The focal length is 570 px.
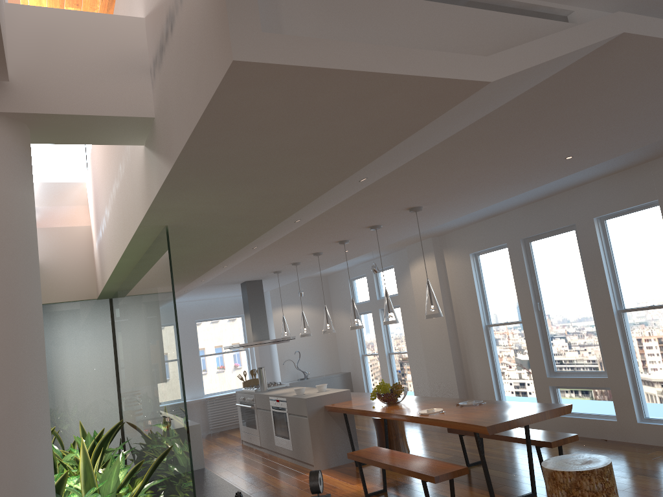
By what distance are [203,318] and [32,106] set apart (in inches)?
363

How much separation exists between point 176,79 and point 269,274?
21.3 ft

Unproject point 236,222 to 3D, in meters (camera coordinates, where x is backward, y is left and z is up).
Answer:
(-3.44, 0.57, 0.16)

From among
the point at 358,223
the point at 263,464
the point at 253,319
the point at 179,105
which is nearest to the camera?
the point at 179,105

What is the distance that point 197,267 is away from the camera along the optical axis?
5.04 meters

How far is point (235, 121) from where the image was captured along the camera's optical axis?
191cm

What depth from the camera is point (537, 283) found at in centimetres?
693

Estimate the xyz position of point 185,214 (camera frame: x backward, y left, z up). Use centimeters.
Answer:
(-307, 78, 18)

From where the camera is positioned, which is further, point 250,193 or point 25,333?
point 250,193

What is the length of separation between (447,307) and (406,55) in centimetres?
689

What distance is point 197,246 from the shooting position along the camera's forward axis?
403 cm

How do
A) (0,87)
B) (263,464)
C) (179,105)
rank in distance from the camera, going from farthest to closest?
(263,464), (0,87), (179,105)

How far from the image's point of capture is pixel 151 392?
13.5 feet

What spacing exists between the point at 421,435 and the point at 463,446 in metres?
2.02

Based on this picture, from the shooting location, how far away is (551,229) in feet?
21.7

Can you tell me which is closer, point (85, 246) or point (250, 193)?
point (250, 193)

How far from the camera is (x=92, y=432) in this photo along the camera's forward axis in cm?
608

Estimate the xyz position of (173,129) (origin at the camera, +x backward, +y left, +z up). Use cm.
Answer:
(-221, 61, 46)

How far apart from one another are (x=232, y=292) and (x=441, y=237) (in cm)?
416

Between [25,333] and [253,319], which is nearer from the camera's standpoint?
[25,333]

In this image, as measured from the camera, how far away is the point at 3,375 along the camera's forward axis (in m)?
2.11

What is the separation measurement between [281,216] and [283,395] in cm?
458

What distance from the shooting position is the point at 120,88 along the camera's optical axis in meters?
2.49
